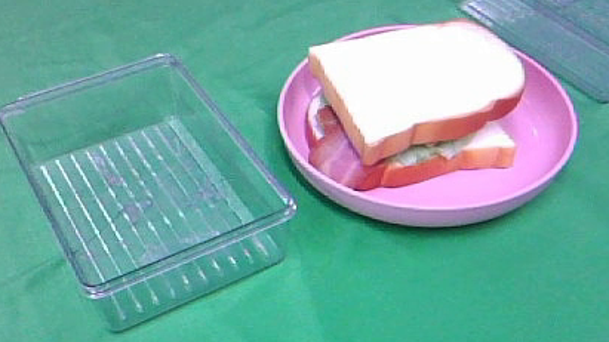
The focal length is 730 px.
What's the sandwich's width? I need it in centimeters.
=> 15.1 centimeters
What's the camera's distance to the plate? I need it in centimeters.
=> 53.8 centimeters
